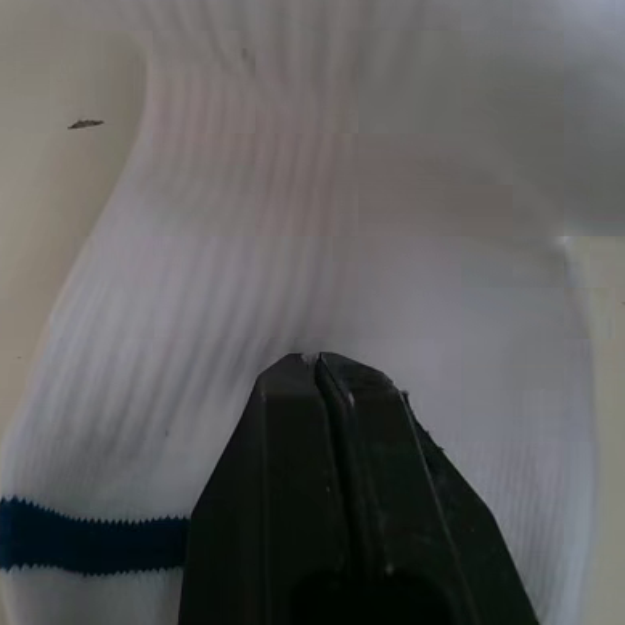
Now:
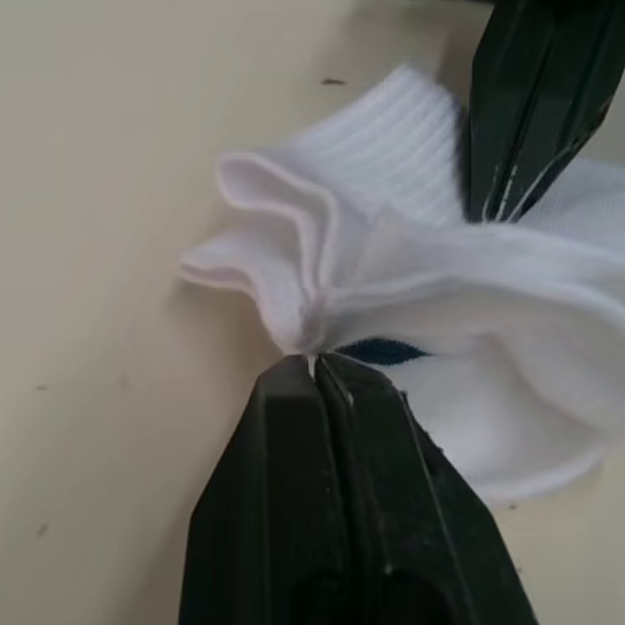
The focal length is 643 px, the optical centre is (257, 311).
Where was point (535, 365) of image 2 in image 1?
hidden
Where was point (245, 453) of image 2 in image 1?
on the gripper
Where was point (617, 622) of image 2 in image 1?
out of view
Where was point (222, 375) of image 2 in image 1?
out of view
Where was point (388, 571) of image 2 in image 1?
on the gripper
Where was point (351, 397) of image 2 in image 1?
on the gripper
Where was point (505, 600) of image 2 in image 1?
on the gripper
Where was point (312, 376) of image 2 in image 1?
on the gripper
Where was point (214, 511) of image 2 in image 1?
on the gripper
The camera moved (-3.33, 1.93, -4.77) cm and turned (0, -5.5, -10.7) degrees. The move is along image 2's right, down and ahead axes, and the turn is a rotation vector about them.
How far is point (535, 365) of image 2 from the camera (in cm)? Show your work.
Match in image 1: hidden, so can't triangulate
Estimated depth ≈ 11.4 cm
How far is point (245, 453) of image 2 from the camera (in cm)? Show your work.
Match in image 1: it moves with the camera, so can't triangulate
Estimated depth ≈ 7.0 cm
